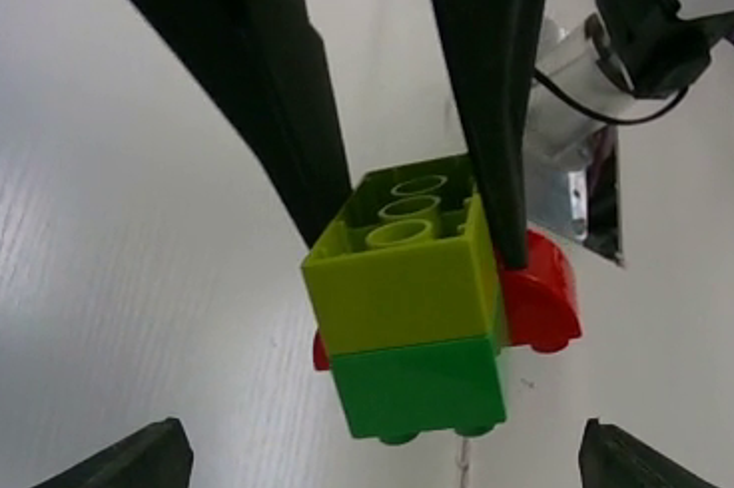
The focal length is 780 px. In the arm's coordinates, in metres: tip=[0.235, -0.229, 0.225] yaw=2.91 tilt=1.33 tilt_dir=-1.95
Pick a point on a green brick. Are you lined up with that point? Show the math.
Green brick: at (405, 391)
Going straight down, the gripper lands at: (367, 451)
Gap right in the picture ~ 0.003 m
Gap up in the picture ~ 0.009 m
Picture right, in the arm's axes = (cos(yaw), sin(yaw)) = (cos(2.91), sin(2.91)) = (-0.973, 0.230)
Picture up, in the arm's axes = (-sin(yaw), cos(yaw)) = (-0.230, -0.973)
Move = gap right * picture right + gap up * picture up = 0.003 * (-0.973, 0.230) + 0.009 * (-0.230, -0.973) = (-0.005, -0.008) m
New position = tip + move = (0.235, -0.229) + (-0.005, -0.008) = (0.230, -0.237) m
Distance to move = sqrt((-0.005)**2 + (-0.008)**2) = 0.009 m
Lined up (within 0.02 m)? 0.009 < 0.02, so yes
